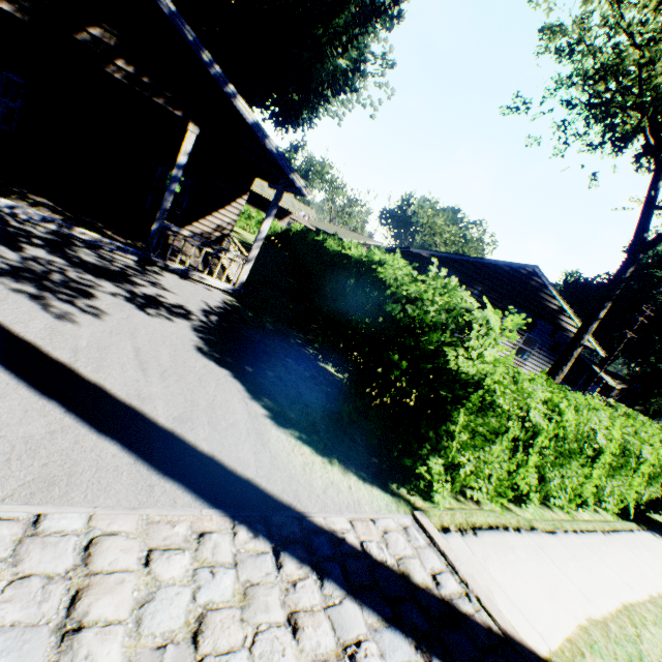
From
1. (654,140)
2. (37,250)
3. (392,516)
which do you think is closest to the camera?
(392,516)

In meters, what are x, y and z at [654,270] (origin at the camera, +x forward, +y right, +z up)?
(47.97, 46.84, 8.77)

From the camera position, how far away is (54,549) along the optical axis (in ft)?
7.18

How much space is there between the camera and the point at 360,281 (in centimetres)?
759

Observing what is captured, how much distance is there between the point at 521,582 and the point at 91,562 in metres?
4.65

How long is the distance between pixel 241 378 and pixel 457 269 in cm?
1551

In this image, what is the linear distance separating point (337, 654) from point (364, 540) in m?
1.22

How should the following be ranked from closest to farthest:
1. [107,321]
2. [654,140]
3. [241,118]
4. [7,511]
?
[7,511], [107,321], [241,118], [654,140]

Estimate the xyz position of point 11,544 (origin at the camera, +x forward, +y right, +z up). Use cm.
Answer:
(211, -203, -136)

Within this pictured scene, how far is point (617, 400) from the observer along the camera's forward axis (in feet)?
190

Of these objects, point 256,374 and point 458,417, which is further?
point 256,374

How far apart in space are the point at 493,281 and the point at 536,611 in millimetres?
16877

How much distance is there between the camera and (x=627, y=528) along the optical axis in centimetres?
780

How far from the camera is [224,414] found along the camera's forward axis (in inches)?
175

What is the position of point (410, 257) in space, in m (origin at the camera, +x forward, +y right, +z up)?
(21.81, 5.21, 4.87)

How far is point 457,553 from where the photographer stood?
401 centimetres

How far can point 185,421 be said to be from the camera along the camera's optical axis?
3.95 meters

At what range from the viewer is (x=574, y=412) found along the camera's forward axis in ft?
18.1

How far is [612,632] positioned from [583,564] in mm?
1324

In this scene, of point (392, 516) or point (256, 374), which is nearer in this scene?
point (392, 516)

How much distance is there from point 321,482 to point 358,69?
18.8 m

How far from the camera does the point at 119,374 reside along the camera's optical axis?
4.13 meters

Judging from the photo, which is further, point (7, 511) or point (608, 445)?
point (608, 445)
